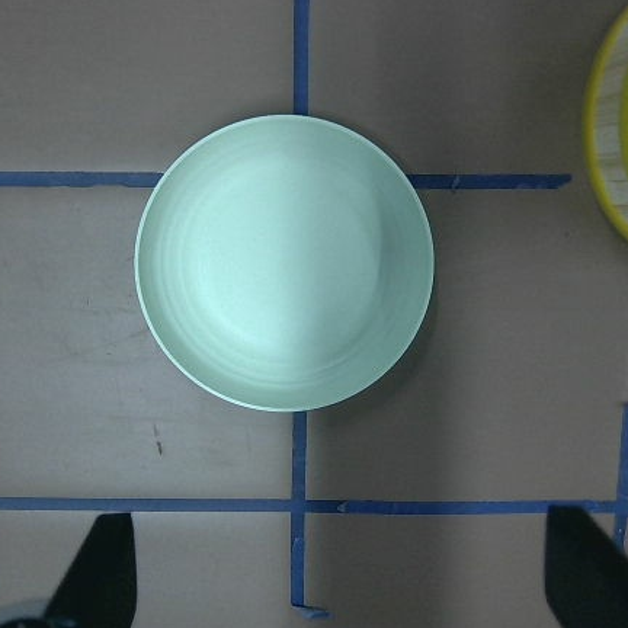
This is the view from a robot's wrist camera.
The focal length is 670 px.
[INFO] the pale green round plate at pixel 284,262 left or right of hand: left
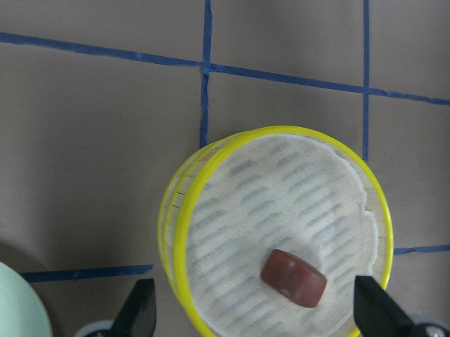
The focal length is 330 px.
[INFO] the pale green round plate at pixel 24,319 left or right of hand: left
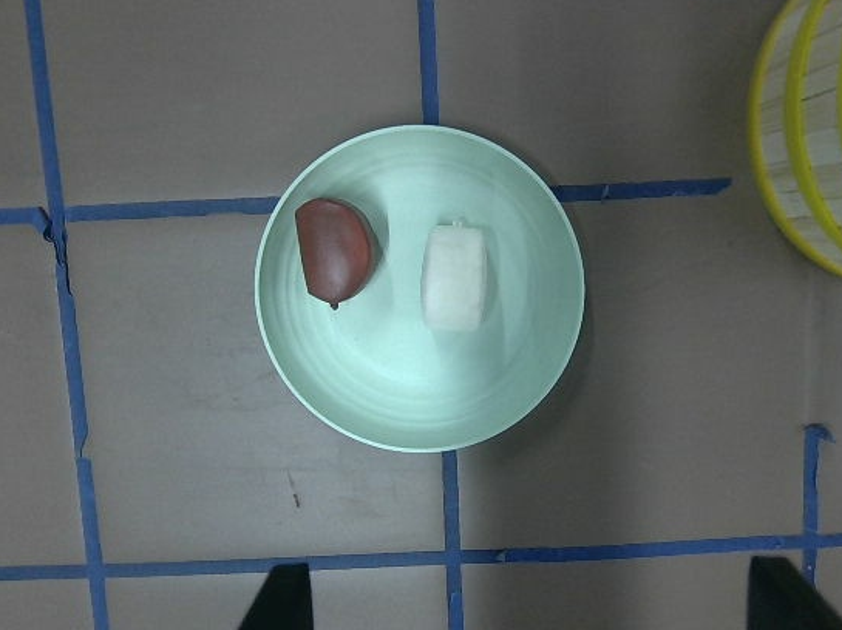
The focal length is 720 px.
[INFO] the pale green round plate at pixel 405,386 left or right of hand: left
